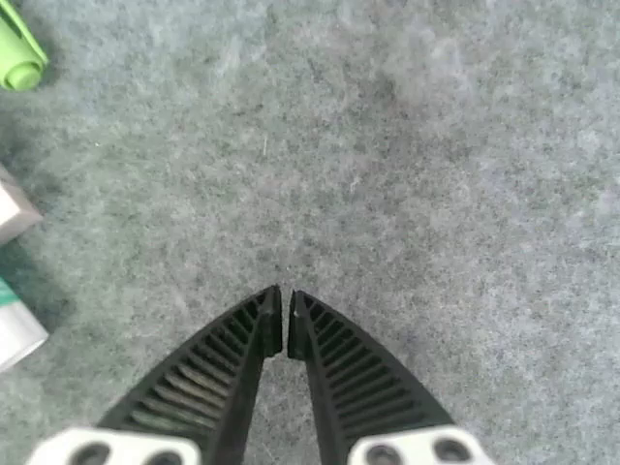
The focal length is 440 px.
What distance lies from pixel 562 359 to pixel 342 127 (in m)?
0.107

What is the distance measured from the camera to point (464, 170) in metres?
0.147

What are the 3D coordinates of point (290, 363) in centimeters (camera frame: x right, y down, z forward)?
(-0.9, 4.0, 13.4)

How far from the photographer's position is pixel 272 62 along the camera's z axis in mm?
140

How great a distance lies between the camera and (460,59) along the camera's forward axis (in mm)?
149

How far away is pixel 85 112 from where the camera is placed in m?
0.130

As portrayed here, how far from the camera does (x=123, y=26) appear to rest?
0.439 feet

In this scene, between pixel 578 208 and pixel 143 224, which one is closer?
pixel 143 224

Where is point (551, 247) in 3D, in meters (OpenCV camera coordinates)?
(0.080, 0.005, 0.150)

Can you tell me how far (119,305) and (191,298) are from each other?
0.79 inches

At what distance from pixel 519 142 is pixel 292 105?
0.079 metres

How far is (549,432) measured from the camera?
0.475 feet

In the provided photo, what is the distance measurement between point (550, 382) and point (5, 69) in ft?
0.615

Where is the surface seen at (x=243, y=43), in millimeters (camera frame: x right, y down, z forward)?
(-24, -60, 139)

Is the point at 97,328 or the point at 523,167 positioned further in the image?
the point at 523,167

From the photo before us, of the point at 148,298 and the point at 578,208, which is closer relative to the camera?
the point at 148,298

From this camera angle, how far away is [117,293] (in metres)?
0.128

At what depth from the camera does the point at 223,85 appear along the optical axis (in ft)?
0.449

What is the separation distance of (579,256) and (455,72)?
7.6 centimetres

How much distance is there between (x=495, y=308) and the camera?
14.5 centimetres
